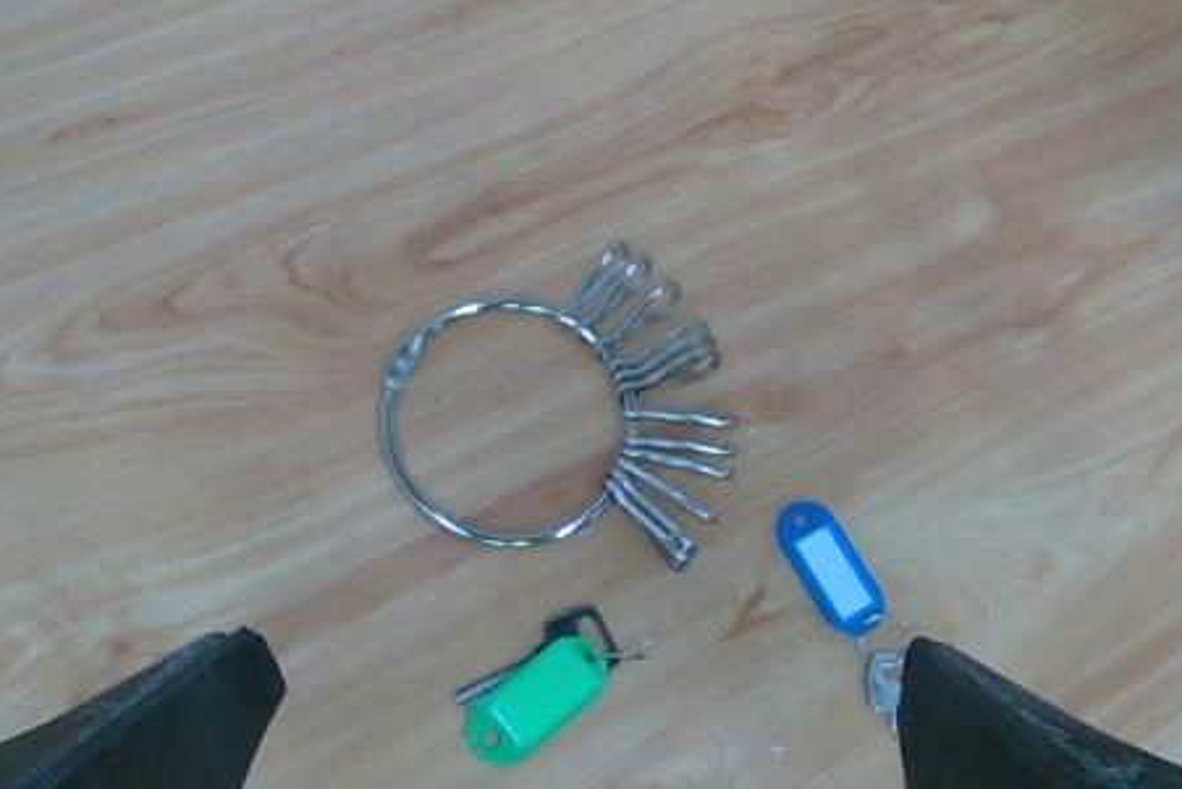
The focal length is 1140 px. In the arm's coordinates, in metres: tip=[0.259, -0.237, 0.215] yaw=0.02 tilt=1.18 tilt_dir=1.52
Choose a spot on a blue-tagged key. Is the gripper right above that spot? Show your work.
Blue-tagged key: at (819, 549)
Going straight down, the gripper lands at: (463, 772)
Error right in the image ≈ 0.115 m
Error up in the image ≈ 0.075 m
Image right, in the arm's axes = (cos(yaw), sin(yaw)) = (cos(0.02), sin(0.02)) = (1.000, 0.020)
Image up, in the arm's axes = (-sin(yaw), cos(yaw)) = (-0.020, 1.000)
Move = error right × image right + error up × image up = 0.115 × (1.000, 0.020) + 0.075 × (-0.020, 1.000) = (0.114, 0.077) m
Goal = tip + move = (0.259, -0.237) + (0.114, 0.077) = (0.373, -0.160) m
Distance to move = √(0.114² + 0.077²) = 0.138 m
Lined up (within 0.02 m)? 0.138 ≥ 0.02, so no
